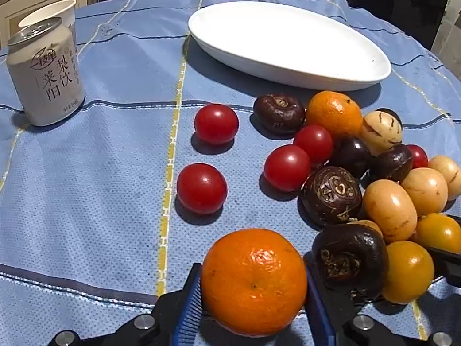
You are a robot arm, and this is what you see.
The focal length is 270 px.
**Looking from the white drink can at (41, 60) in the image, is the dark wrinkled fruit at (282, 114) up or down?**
down

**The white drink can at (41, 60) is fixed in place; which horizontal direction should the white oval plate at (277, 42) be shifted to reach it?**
left

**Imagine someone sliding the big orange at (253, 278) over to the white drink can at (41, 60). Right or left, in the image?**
left

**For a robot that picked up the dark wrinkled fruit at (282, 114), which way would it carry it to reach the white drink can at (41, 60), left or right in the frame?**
left

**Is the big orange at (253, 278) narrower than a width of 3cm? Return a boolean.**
false

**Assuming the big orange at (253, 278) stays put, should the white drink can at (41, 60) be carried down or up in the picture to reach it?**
down

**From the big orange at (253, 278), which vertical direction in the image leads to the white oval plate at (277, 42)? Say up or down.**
up

